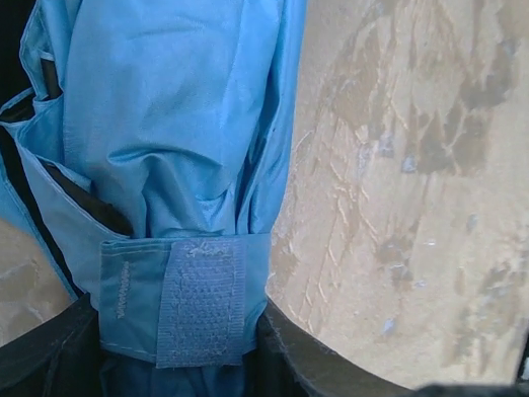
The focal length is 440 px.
(1) Give me the side offset to the umbrella, measured from the fingertips. Measure in cm. Positive means right.
Solution: -1.7
